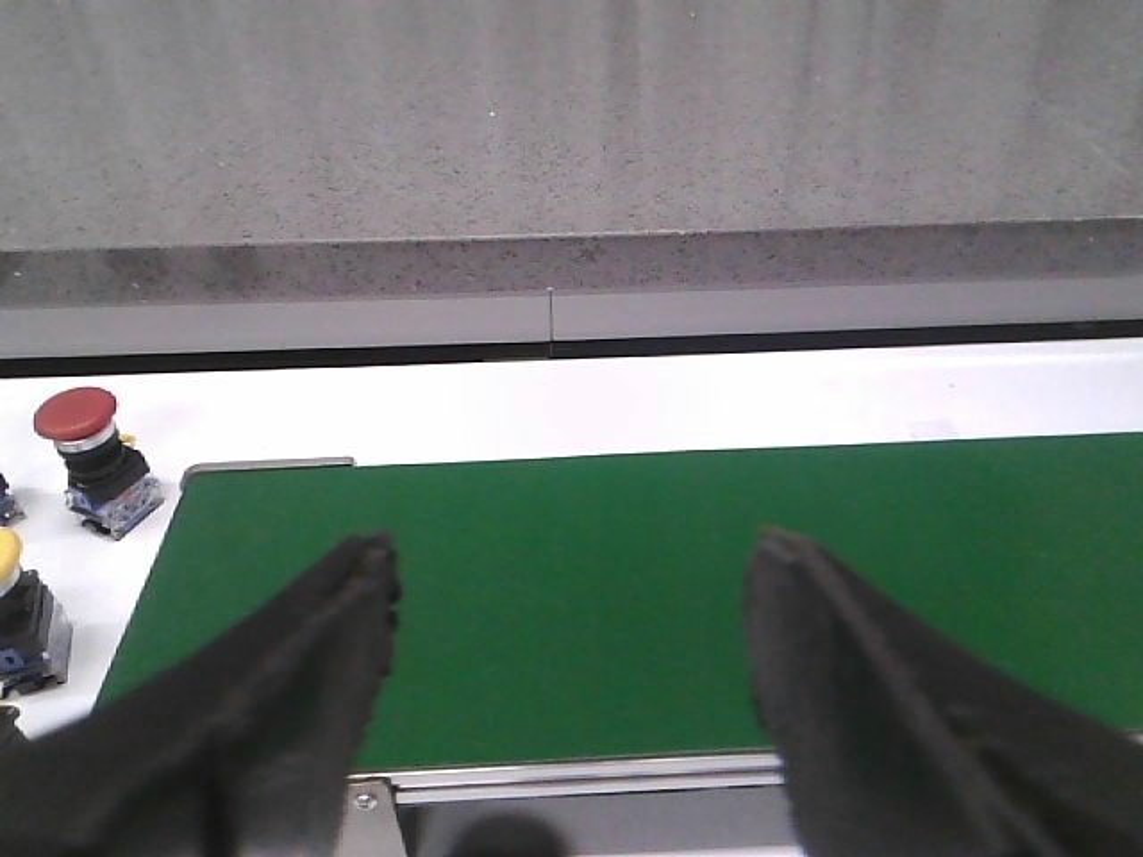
With pixel columns counted from the left edge, is the yellow button located at (9, 543)'s column minus the centre column negative or positive?
A: positive
B: negative
B: negative
To make the centring error on the yellow button located at (9, 543) worse, should the camera be rotated left or right?
A: left
B: right
B: right
